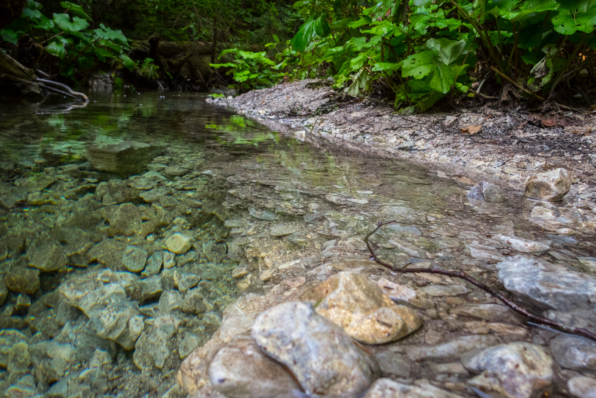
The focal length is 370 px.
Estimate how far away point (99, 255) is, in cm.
71.8
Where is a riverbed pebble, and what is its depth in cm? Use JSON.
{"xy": [363, 308], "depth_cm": 53.5}
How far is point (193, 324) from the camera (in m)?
0.612
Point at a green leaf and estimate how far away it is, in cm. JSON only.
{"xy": [309, 33], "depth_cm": 181.8}
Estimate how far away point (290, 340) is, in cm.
48.3
